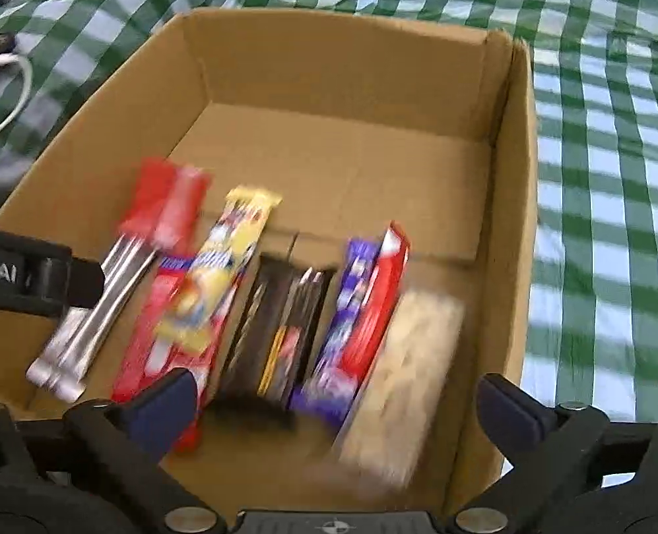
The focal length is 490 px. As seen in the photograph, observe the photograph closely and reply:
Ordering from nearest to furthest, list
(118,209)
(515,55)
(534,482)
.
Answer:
(534,482), (515,55), (118,209)

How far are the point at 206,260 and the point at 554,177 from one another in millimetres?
298

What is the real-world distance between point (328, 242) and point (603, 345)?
0.672 feet

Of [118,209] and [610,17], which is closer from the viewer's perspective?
[118,209]

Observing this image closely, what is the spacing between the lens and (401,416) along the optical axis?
0.232 metres

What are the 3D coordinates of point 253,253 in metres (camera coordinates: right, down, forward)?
(-0.051, -0.009, 0.335)

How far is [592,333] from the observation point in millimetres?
304

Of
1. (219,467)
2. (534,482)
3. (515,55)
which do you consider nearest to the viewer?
(534,482)

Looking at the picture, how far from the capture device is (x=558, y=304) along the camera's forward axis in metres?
0.322

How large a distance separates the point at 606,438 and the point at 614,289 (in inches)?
11.56

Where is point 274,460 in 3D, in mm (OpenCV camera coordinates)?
(-30, 105, 253)

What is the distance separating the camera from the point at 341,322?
27.4cm

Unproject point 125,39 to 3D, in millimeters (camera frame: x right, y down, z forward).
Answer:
(-194, -215, 405)

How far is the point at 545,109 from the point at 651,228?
168 millimetres

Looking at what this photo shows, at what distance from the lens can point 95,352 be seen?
29.1 centimetres

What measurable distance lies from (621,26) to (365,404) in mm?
545

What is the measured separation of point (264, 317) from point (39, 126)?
249 millimetres

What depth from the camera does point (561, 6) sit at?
1.607 feet

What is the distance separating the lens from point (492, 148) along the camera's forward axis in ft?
1.241

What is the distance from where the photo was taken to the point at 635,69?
473mm

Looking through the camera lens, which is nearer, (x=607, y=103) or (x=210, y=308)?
(x=210, y=308)

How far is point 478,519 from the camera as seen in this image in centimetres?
5.7
